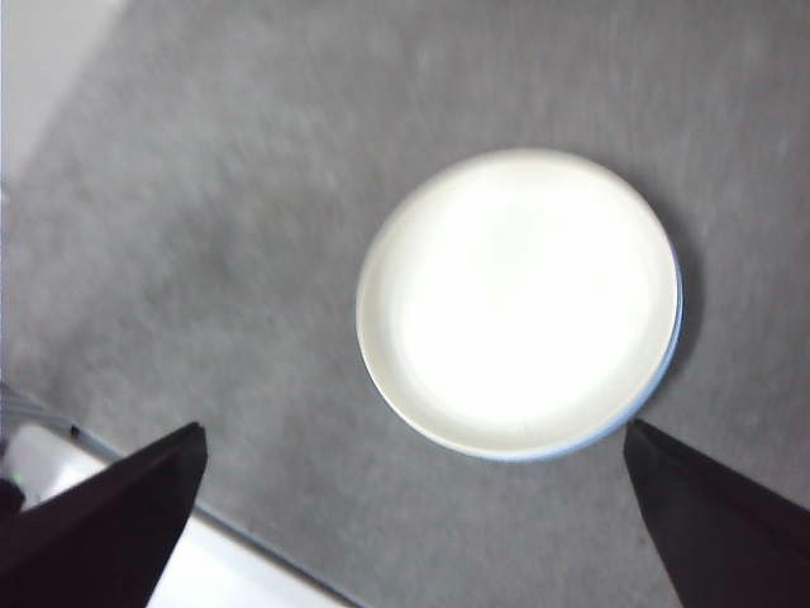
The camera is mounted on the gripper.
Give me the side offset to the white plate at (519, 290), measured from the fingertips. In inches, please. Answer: 2.8 in to the right
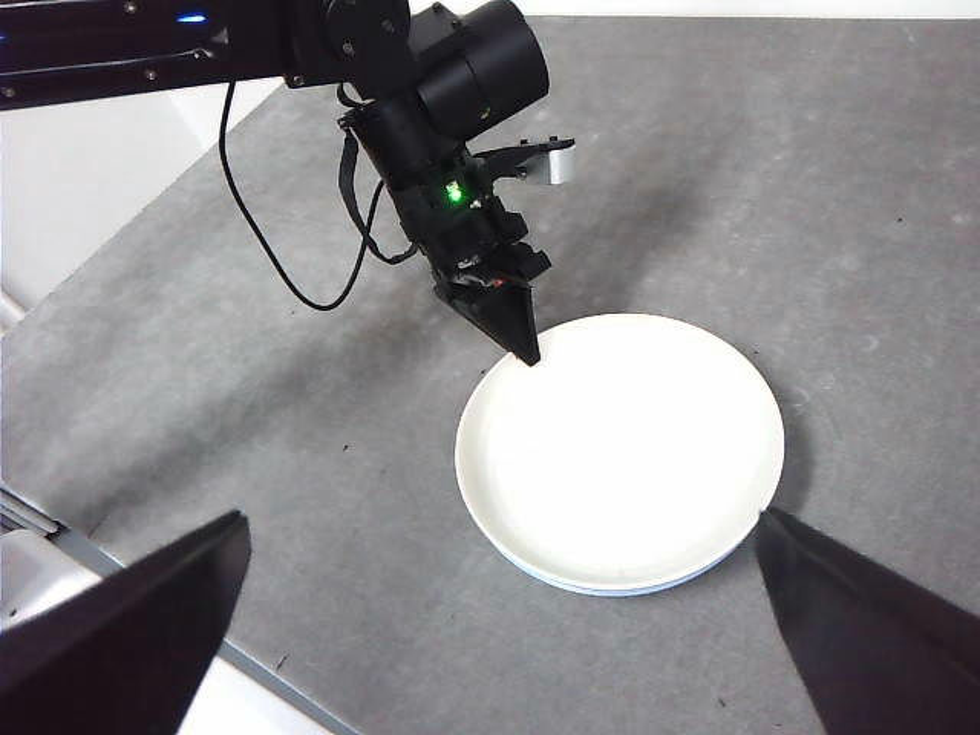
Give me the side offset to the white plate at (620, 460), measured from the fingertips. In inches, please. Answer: 3.1 in to the right
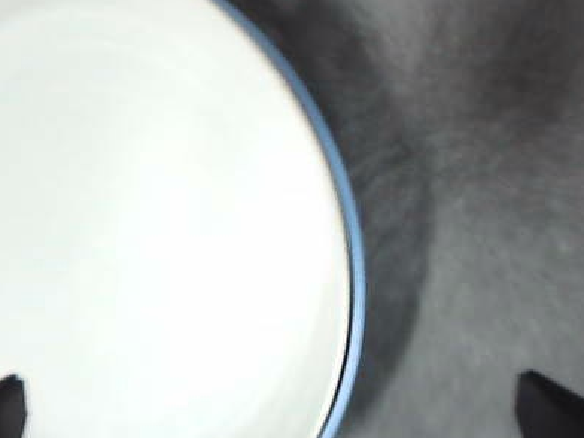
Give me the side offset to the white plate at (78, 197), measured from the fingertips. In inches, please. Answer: 2.7 in to the left
